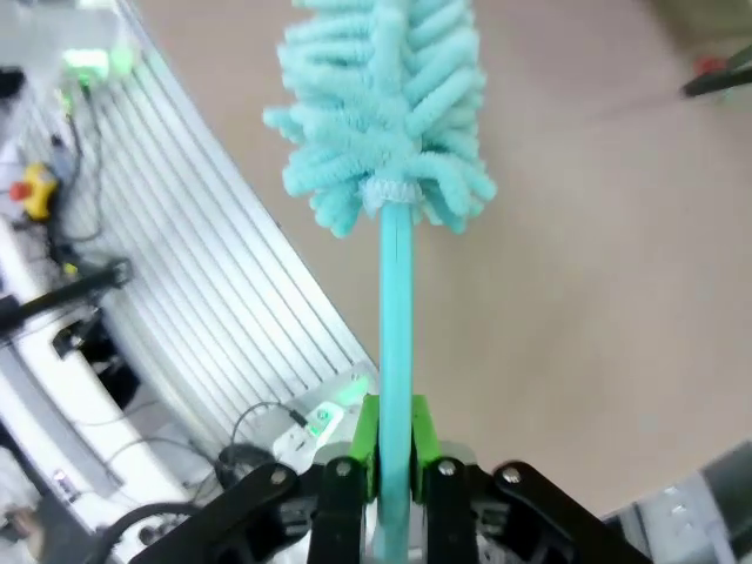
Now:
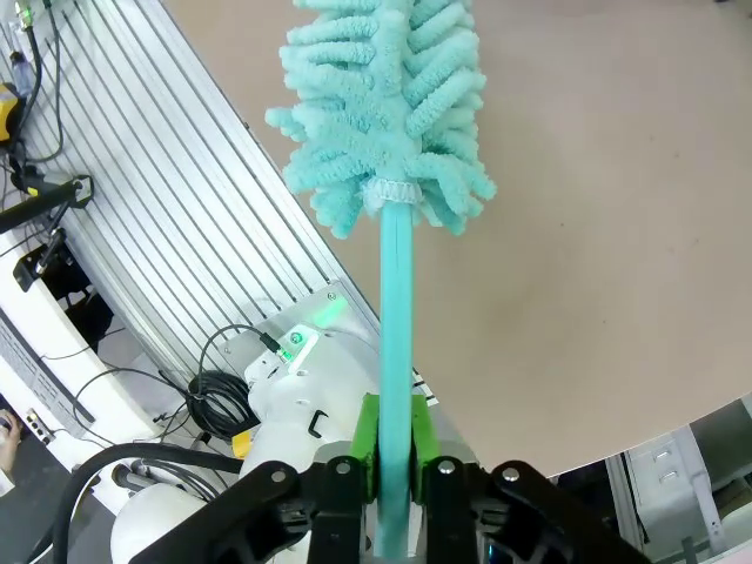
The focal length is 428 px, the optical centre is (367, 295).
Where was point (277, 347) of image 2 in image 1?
[305, 422]
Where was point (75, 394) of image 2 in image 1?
[108, 459]
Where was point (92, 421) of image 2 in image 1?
[122, 484]
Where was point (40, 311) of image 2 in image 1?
[77, 380]
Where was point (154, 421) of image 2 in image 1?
[184, 485]
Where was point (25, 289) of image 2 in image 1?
[62, 359]
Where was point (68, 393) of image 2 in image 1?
[100, 457]
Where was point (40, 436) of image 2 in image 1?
[66, 495]
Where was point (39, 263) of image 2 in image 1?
[76, 336]
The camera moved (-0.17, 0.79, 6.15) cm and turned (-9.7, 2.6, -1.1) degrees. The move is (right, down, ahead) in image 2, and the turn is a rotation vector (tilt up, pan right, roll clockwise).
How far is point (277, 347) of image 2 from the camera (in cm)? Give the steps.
Match in image 1: (305, 422)
Lens distortion: small
Corrected for the turn = (305, 422) rotated by (9.7, -2.6, 1.1) degrees = (286, 346)
Shift in x = 286 - 277 = 9 px, too small to triangulate
Estimated depth ≈ 64.5 cm
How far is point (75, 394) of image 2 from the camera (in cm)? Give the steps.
Match in image 1: (108, 459)
Lens distortion: too large to triangulate
Estimated depth ≈ 73.7 cm
